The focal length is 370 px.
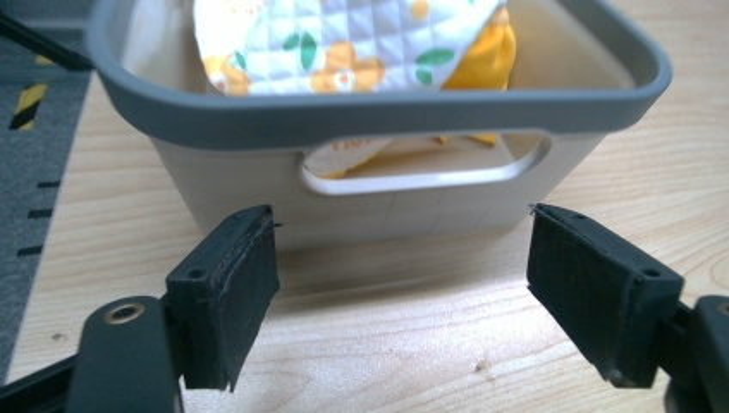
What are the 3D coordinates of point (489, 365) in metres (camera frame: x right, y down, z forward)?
(0.051, 0.065, 0.151)

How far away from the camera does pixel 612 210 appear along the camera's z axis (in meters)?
0.213

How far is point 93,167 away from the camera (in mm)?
182

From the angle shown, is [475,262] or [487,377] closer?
[487,377]

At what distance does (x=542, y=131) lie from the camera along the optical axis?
4.74 inches

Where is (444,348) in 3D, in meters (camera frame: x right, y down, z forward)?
(0.033, 0.058, 0.153)

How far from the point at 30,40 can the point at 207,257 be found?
1.304 metres

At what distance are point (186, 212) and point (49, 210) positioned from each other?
0.875m

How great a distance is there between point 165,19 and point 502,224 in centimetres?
17.8

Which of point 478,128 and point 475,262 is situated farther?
point 475,262

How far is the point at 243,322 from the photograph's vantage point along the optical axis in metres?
0.078

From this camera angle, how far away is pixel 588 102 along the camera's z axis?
0.114 meters

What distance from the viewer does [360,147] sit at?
16.3cm

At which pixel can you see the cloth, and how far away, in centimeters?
[344,43], 14.5 centimeters

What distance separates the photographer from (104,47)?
0.320 ft

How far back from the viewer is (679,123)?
0.278 metres

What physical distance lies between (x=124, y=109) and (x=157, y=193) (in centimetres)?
9.1

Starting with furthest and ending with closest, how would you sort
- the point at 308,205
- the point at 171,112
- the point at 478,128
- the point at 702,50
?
1. the point at 702,50
2. the point at 308,205
3. the point at 478,128
4. the point at 171,112
